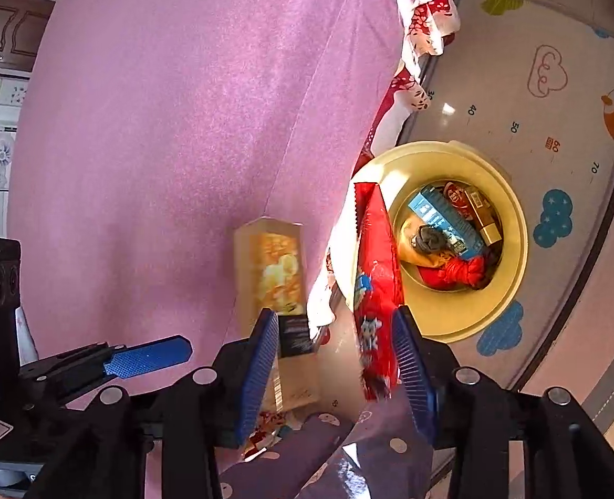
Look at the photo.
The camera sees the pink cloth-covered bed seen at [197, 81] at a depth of 25.9 cm.
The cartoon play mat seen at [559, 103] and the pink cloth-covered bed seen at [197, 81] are 67.6 cm apart.
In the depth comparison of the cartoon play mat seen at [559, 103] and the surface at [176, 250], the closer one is the surface at [176, 250].
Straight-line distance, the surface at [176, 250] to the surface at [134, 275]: 7.9 cm.
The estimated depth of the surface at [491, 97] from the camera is 54.5 cm.
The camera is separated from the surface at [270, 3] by 22.3 cm.
